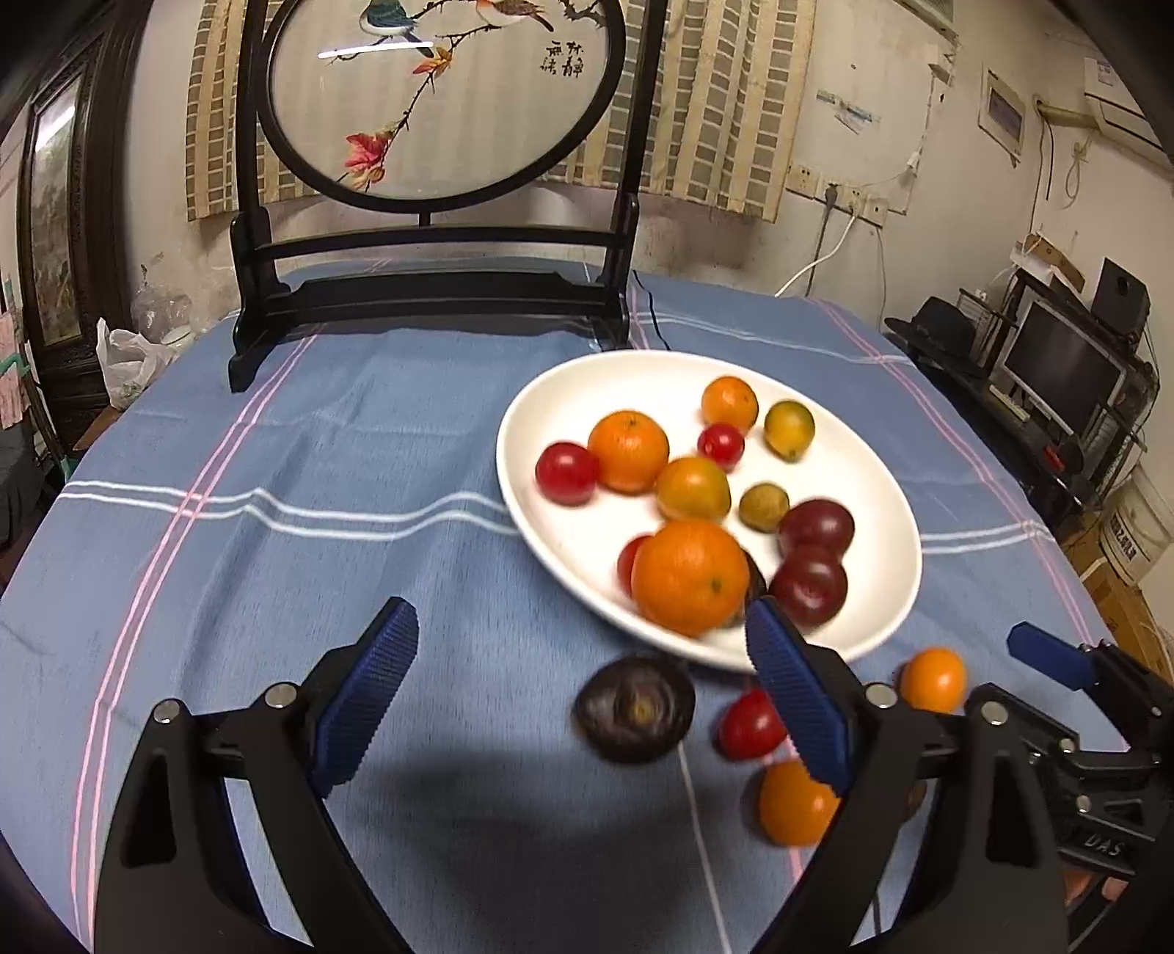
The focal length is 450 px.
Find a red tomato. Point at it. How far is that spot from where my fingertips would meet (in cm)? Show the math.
Where the fingertips would meet: pixel (579, 600), depth ≈ 13.1 cm
Red tomato: pixel (569, 468), depth ≈ 22.2 cm
Forward = object depth - fingertip depth = 22.2 - 13.1 = 9.1 cm
Right of the fingertips ≈ -0.6 cm
Down from the fingertips ≈ -4.2 cm
Straight-line distance = sqrt(forward^2 + right^2 + down^2) = sqrt(9.1^2 + (-0.6)^2 + (-4.2)^2) = 10.0 cm
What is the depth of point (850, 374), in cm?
45.0
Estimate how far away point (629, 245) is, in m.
0.350
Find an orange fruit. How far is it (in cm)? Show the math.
Position in the image: (690, 574)
Edges: (672, 630), (708, 521)
Span in pixels = sqrt((708 - 672)^2 + (630 - 521)^2) = 115 px
Actual span ≈ 4.1 cm
Depth = focal length * actual span / span in pixels = 450 * 4.1 / 115 = 16.0 cm
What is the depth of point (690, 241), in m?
0.980
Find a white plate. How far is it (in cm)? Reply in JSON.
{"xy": [560, 405], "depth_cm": 28.3}
